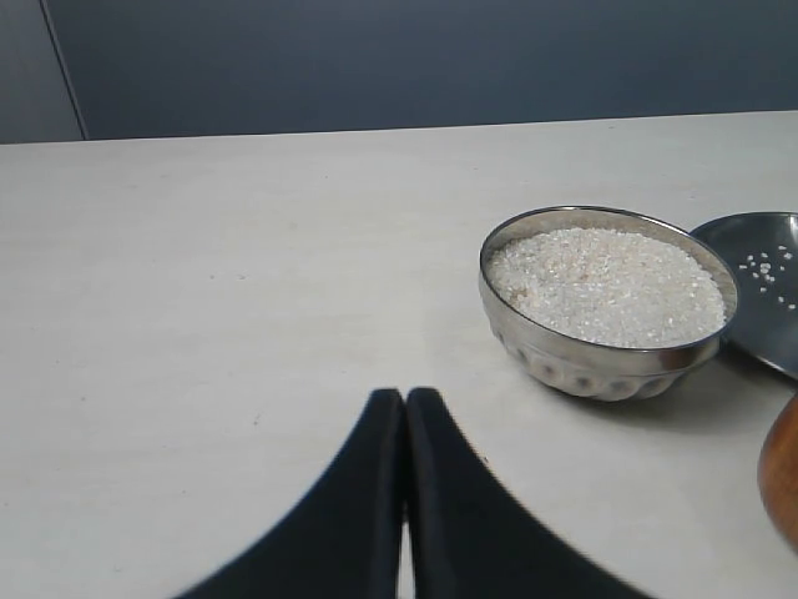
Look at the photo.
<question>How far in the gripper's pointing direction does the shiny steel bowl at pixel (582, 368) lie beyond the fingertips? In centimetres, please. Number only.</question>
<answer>15.5</answer>
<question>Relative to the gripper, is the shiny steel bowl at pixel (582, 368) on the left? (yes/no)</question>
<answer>no</answer>
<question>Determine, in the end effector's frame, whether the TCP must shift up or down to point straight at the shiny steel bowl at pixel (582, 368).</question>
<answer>down</answer>
